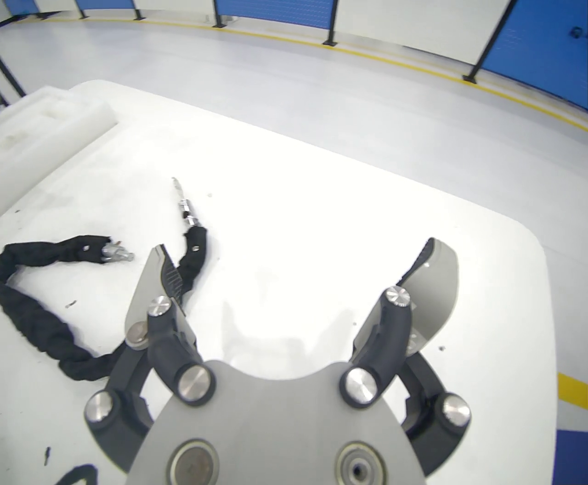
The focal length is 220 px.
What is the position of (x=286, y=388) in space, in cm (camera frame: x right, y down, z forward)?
(-0.1, 4.2, 5.8)

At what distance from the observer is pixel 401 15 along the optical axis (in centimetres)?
177.3

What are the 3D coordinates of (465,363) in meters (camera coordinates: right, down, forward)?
(0.183, 0.134, 0.213)

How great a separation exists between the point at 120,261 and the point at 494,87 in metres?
2.905

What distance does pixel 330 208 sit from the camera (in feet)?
1.038

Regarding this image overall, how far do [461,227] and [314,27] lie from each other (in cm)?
276.9

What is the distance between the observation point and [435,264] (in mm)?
87

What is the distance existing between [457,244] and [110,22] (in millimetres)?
4137

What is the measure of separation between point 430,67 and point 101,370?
9.414 feet

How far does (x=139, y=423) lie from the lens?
63 millimetres

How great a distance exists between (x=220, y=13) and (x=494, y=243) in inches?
134.00

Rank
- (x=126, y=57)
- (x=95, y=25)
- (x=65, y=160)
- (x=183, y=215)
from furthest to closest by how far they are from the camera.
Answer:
(x=95, y=25)
(x=126, y=57)
(x=65, y=160)
(x=183, y=215)

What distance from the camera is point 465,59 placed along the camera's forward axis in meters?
1.801

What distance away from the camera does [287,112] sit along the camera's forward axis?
150.6 cm

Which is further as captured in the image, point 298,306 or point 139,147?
point 139,147

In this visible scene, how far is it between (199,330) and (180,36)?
10.396 ft

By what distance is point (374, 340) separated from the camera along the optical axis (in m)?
0.073

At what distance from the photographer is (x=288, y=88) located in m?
1.669

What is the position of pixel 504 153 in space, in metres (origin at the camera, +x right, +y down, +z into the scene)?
(1.434, -0.536, 1.351)

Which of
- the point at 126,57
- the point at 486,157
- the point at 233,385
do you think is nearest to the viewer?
the point at 233,385

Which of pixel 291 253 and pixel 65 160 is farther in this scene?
pixel 65 160

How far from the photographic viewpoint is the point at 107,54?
193.4 cm

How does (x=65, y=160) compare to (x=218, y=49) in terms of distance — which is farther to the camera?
(x=218, y=49)
